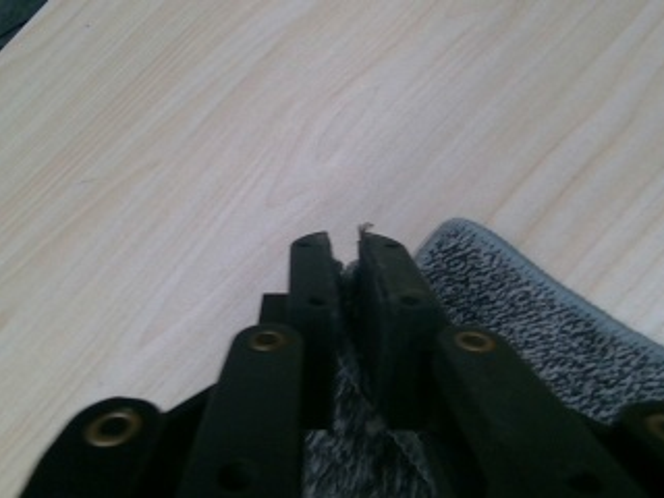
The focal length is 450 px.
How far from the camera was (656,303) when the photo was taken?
14.5 centimetres

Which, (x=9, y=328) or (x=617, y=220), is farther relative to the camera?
(x=9, y=328)

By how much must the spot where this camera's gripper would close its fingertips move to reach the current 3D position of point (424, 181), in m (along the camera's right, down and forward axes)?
(0.030, -0.031, 0.053)

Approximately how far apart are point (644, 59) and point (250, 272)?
159 millimetres

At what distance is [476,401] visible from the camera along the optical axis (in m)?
0.06

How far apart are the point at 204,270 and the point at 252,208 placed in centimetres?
3.0

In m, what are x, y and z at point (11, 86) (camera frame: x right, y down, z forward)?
(-0.160, -0.081, 0.212)

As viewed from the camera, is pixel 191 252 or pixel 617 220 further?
pixel 191 252

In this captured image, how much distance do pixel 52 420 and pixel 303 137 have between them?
5.83 inches

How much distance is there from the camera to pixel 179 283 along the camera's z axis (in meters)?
0.17

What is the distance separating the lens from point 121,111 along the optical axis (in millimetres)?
196

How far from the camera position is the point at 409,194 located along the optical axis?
165mm

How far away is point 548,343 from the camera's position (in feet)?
0.43

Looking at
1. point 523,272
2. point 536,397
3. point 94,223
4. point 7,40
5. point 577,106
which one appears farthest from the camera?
point 7,40

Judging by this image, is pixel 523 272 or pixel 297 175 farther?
pixel 297 175

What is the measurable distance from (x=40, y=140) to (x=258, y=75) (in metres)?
0.11

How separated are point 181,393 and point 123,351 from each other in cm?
3.0

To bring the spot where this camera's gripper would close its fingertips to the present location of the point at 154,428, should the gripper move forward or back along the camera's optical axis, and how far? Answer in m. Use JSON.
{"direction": "back", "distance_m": 0.056}

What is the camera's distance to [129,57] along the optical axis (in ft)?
0.66

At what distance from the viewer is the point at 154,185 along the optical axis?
0.603ft

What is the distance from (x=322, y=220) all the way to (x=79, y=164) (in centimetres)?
11.5

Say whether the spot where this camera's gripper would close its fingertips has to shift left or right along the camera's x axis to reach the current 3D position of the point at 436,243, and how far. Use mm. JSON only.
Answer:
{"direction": "right", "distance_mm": 32}

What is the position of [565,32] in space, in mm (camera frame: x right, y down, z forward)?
(86, -80, 170)

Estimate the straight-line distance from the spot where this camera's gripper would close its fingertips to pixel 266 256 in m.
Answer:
0.06

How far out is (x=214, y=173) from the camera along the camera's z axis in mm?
181

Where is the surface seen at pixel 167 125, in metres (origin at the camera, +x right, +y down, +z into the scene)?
(-0.072, -0.054, 0.190)

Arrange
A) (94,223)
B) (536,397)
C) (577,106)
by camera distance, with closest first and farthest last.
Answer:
(536,397)
(577,106)
(94,223)
